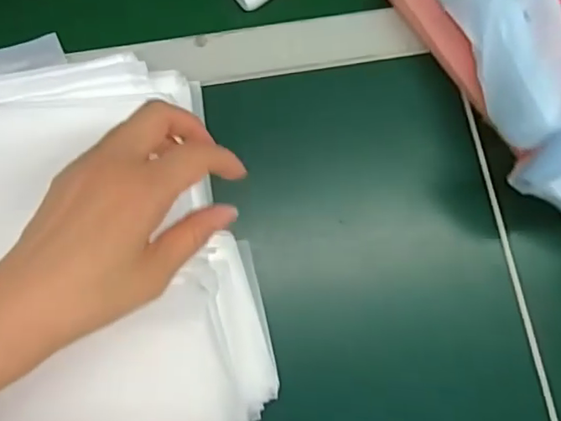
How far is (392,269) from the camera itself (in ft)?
1.487

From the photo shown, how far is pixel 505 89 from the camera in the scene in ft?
1.314

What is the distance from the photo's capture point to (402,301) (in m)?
0.451

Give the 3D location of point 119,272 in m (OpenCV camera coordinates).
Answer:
(-0.072, 0.027, 0.240)

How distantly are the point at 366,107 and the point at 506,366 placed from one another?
210mm

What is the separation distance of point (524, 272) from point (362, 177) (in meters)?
0.131

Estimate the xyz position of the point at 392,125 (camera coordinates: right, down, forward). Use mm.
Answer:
(86, -70, 454)

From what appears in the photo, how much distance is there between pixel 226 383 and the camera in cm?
37.1

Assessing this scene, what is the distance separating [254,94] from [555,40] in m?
0.205

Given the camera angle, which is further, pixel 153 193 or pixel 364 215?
pixel 364 215

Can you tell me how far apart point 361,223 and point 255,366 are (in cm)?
13.9

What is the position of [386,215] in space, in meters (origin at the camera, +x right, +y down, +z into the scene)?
(0.078, 0.001, 0.455)

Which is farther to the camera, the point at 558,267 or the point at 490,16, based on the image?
the point at 558,267

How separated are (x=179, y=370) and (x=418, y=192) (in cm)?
22.7

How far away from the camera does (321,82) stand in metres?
0.445

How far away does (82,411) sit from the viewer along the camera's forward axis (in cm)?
33.8

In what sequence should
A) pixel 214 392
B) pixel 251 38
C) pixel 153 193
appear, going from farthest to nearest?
pixel 251 38, pixel 214 392, pixel 153 193

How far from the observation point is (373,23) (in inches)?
17.58

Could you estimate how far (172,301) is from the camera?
1.167 feet

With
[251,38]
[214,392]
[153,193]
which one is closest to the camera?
[153,193]

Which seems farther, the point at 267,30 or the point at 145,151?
the point at 267,30

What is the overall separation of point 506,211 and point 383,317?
121mm

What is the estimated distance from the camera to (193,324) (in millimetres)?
362
